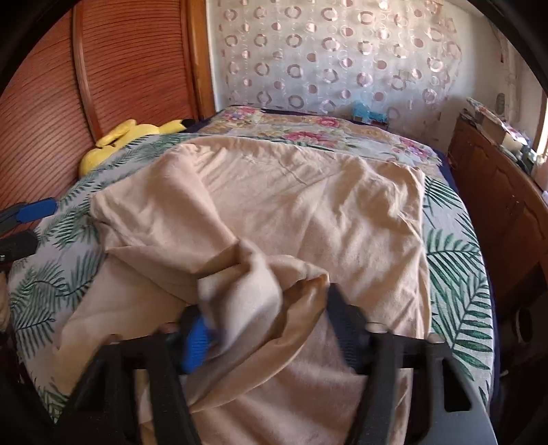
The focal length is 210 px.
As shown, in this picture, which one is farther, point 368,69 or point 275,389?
point 368,69

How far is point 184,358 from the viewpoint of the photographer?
2.42 inches

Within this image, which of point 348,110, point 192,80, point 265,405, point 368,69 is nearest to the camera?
point 265,405

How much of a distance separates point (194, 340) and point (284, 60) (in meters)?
2.066

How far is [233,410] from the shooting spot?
89 mm

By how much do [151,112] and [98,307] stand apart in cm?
108.9

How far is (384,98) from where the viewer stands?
1.345 m

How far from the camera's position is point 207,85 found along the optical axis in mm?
1686

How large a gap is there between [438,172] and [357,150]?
0.465 metres

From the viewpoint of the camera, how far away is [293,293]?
0.397 feet

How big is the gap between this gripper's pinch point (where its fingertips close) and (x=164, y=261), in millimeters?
82

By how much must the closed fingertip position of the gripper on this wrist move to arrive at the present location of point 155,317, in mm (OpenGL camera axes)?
(-98, -33, -16)

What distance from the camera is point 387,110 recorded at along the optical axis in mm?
1398

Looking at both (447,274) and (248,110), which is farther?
(248,110)

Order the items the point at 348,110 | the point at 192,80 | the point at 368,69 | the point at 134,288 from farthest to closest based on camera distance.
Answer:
the point at 348,110 → the point at 368,69 → the point at 192,80 → the point at 134,288

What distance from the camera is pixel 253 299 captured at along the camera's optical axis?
10.7 cm

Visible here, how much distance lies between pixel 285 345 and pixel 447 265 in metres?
0.200

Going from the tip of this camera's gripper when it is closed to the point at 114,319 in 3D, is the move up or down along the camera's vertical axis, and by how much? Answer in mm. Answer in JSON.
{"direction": "down", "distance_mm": 42}

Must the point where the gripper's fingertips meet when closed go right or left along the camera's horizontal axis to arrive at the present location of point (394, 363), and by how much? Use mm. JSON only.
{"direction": "right", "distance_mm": 37}

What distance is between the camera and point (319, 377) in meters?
0.100

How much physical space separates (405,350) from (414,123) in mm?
1971

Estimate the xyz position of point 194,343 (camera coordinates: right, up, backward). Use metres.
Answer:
(-0.032, -0.044, -0.073)

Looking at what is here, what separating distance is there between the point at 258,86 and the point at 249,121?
0.884 metres

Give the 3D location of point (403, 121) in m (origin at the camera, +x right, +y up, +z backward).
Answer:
(1.097, 0.949, -1.381)

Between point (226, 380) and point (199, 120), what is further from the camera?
point (199, 120)

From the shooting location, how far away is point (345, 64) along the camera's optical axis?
1278 mm

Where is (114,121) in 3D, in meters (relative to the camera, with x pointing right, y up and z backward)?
(-0.713, 0.501, -0.649)
